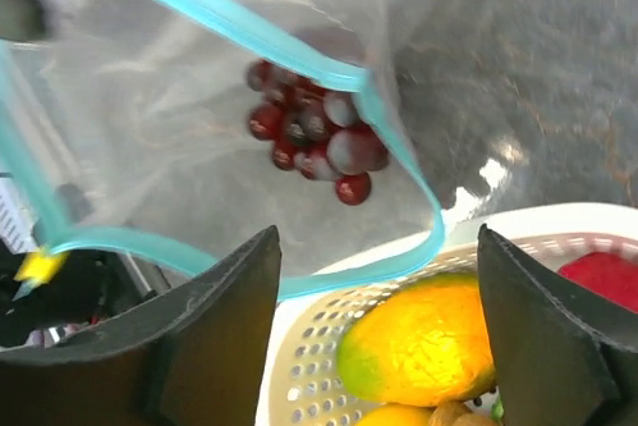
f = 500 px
[request] The mango at (x=420, y=343) sits on which side of the fingers, left or right?
[reply] Right
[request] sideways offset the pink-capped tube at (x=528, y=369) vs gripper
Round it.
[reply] Not found
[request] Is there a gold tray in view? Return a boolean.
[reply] False
